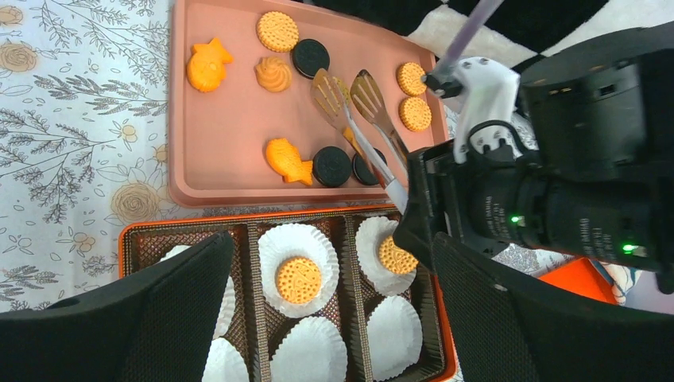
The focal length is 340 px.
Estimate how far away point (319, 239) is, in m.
0.380
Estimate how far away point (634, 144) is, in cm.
15.1
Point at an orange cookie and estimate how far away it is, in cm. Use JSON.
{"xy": [298, 274], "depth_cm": 36.1}
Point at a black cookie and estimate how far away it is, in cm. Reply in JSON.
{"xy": [310, 55], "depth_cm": 40.0}
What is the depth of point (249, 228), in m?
0.319
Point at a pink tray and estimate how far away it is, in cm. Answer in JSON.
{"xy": [228, 119], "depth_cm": 35.8}
